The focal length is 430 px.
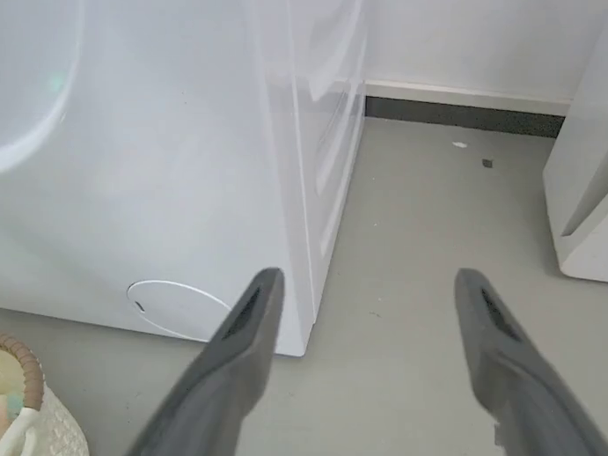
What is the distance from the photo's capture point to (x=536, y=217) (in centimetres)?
61.0

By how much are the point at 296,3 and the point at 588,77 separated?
0.421 metres

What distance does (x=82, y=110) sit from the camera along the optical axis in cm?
27.0

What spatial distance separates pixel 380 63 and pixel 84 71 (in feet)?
1.961

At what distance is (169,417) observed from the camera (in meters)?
0.072

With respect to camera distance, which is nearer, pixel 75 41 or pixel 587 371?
pixel 75 41

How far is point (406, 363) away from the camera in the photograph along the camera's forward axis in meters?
0.471

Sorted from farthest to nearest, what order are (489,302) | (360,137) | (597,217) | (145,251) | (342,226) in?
(360,137) → (342,226) → (597,217) → (145,251) → (489,302)

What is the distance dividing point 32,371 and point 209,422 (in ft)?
1.054

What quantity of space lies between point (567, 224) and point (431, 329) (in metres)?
0.216

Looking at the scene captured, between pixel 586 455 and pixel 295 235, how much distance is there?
0.288 meters

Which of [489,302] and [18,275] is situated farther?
[18,275]

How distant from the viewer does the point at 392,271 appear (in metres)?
0.561

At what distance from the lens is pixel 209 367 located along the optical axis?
82 millimetres

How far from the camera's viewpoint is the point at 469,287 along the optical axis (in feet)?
0.315

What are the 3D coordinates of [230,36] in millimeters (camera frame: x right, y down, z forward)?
(-33, -89, 214)

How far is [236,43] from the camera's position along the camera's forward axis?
0.708 feet

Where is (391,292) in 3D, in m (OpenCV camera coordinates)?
(0.112, 0.082, 0.539)

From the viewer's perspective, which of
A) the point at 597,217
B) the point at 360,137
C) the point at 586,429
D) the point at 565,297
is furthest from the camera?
the point at 360,137

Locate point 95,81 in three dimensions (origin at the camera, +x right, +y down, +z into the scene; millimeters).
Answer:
(-111, -78, 252)

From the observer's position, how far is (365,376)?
1.526 ft

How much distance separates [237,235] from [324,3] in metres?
0.192
